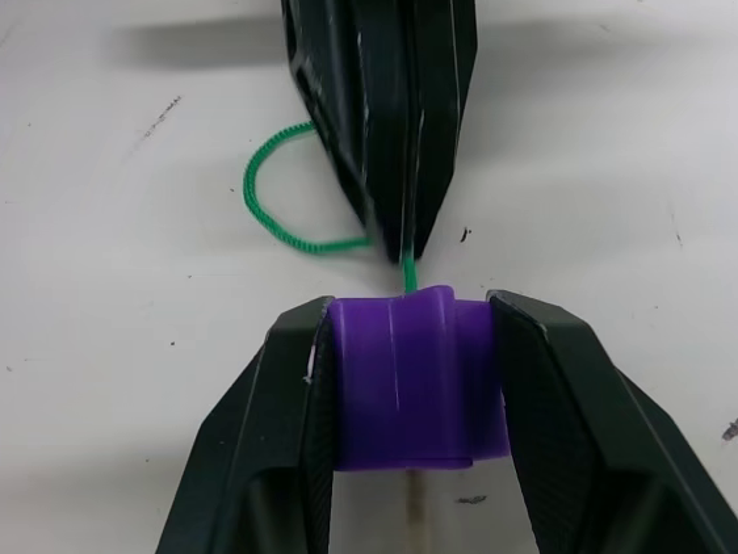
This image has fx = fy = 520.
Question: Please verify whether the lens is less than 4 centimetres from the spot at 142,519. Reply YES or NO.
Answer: NO

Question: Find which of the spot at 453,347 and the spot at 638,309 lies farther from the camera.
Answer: The spot at 638,309 lies farther out.

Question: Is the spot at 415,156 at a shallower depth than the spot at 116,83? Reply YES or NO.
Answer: YES

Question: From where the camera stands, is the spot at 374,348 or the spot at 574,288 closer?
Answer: The spot at 374,348.

